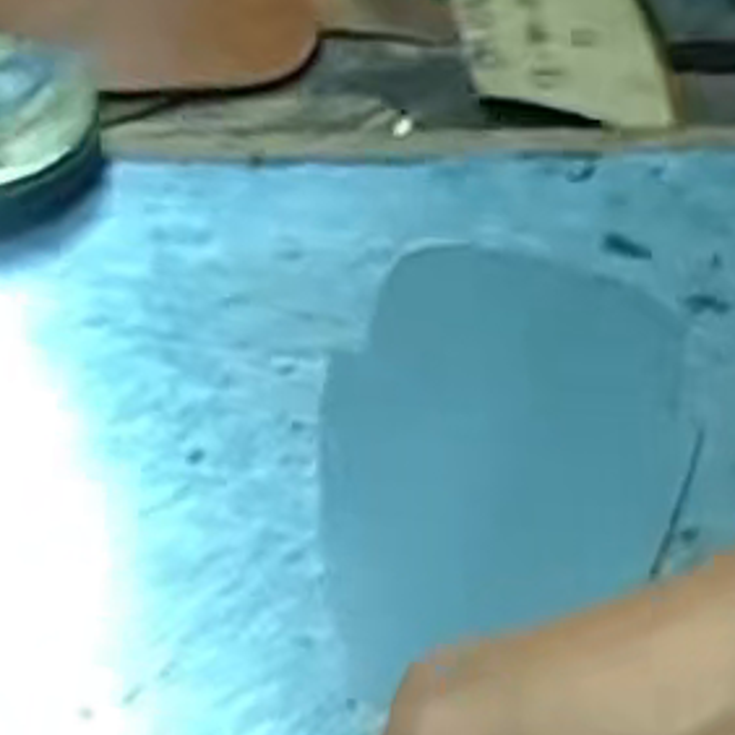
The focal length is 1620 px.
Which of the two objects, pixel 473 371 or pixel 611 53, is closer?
pixel 473 371

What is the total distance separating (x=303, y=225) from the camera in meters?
0.52

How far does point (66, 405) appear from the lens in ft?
1.53

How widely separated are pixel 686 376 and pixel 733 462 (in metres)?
0.03

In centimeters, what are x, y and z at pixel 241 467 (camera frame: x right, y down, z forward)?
(-3.5, 2.7, 45.5)

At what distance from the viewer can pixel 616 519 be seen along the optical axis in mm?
449

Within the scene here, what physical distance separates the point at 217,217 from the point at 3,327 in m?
0.08

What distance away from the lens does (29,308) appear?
1.605 feet

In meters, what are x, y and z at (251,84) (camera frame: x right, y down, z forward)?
(-0.043, -0.105, 0.600)

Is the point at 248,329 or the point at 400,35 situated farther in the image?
the point at 400,35

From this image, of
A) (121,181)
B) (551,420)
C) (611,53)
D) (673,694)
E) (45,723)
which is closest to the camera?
(673,694)

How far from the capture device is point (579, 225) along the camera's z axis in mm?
526

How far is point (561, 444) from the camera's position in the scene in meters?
0.47

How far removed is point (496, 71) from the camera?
604mm

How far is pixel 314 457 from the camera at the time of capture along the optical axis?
1.506 ft

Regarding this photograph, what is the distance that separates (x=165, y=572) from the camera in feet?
1.42

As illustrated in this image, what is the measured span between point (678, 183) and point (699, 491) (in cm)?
12.9

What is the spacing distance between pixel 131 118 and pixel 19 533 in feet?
0.64

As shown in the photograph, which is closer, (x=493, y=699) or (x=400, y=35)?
(x=493, y=699)

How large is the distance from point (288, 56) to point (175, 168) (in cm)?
9.7

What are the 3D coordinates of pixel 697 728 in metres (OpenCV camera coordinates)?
(0.060, 0.065, 0.300)

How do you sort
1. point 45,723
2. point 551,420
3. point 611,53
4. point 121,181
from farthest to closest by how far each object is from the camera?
point 611,53, point 121,181, point 551,420, point 45,723

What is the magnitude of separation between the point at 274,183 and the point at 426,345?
0.272 feet
